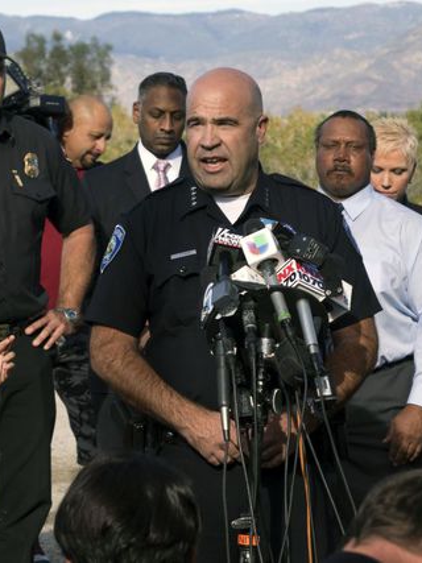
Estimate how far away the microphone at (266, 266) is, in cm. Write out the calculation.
Edge pixels: (251, 232), (290, 322)
Actual span across the view: about 27.7 cm
Span in pixels = sqrt((290 - 251)^2 + (322 - 232)^2) = 98 px
Focal length: about 1510 px
Depth = focal length * actual span / span in pixels = 1510 * 27.7 / 98 = 426.8 cm
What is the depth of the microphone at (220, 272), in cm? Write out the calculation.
Edge pixels: (219, 227), (209, 330)
Actual span across the view: about 29.7 cm
Span in pixels = sqrt((219 - 209)^2 + (330 - 227)^2) = 103 px
Depth = focal length * actual span / span in pixels = 1510 * 29.7 / 103 = 435.4 cm
